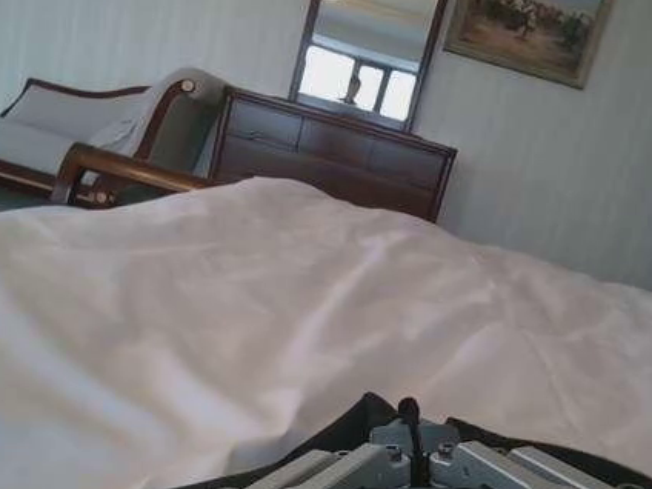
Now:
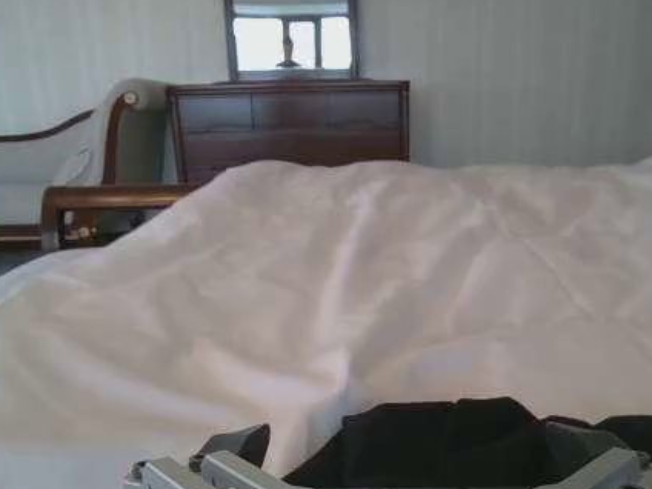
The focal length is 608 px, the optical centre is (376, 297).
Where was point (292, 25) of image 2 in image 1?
[363, 67]
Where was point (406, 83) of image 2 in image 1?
[454, 151]
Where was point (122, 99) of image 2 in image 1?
[179, 84]
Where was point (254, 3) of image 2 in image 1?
[333, 37]
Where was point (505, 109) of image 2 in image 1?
[540, 204]
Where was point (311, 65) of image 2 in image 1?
[369, 108]
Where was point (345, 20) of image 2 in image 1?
[413, 77]
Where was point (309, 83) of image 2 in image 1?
[362, 124]
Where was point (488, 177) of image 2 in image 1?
[506, 261]
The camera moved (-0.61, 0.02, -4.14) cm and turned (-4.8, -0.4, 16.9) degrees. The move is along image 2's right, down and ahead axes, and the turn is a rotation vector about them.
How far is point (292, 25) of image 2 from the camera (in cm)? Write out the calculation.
In image 1: (363, 67)
Lens distortion: small
With the camera's turn undone = (363, 67) rotated by (4.8, 0.4, -16.9) degrees = (291, 21)
Parallax in y = 21 - 25 = -4 px, too small to triangulate
Depth by eye ≈ 325.8 cm
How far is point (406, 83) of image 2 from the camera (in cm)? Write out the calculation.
In image 1: (454, 151)
Lens distortion: small
With the camera's turn undone = (454, 151) rotated by (4.8, 0.4, -16.9) degrees = (406, 79)
Parallax in y = 79 - 83 = -4 px, too small to triangulate
Depth by eye ≈ 292.0 cm
